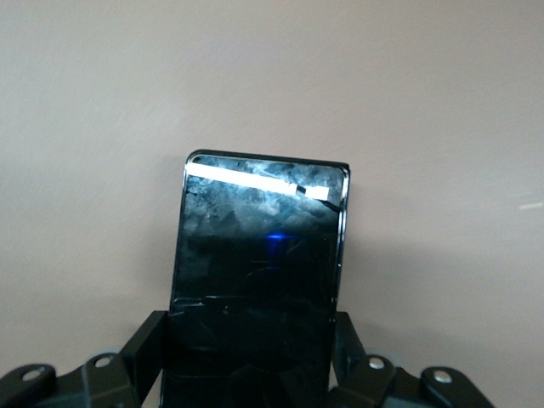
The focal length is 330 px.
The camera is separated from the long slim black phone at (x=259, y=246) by 0.148 metres.
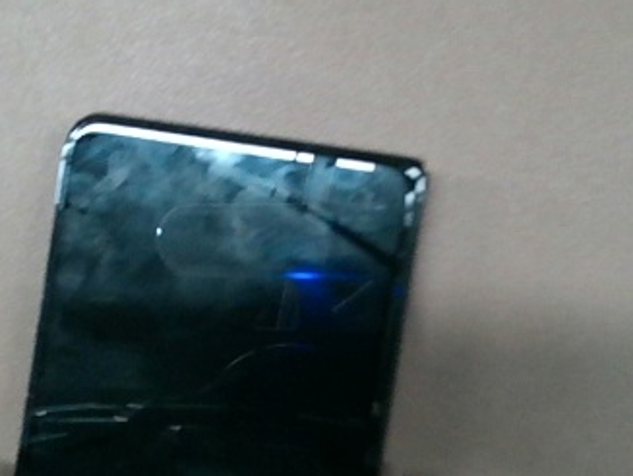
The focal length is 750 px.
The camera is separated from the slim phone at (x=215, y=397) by 0.153 metres.
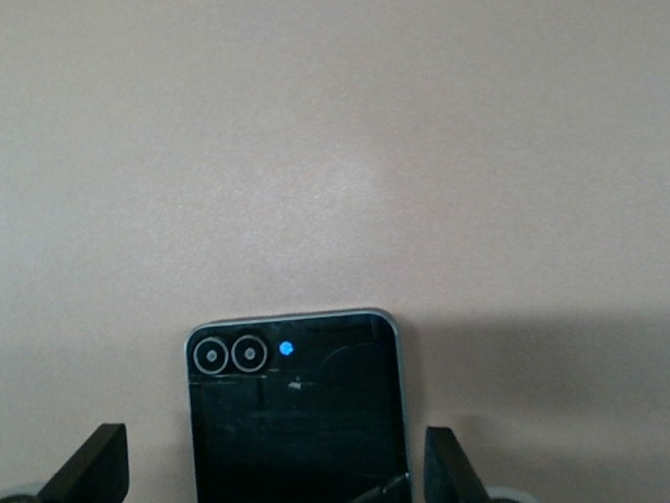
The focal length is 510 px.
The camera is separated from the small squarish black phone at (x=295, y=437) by 0.172 metres.
